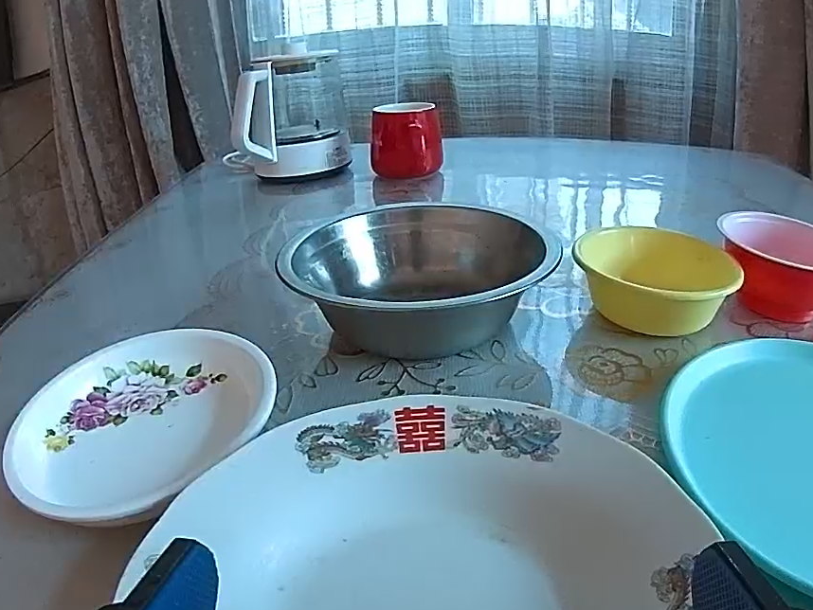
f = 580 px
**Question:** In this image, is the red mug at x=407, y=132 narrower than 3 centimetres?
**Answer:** No

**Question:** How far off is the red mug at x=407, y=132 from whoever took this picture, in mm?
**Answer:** That's 641 millimetres.

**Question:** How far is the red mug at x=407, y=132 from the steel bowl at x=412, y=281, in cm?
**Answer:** Approximately 31.3 centimetres.

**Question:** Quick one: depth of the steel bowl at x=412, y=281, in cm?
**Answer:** I'd say 41.5 centimetres.

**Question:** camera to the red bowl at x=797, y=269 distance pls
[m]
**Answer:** The red bowl at x=797, y=269 sits about 0.331 metres away.

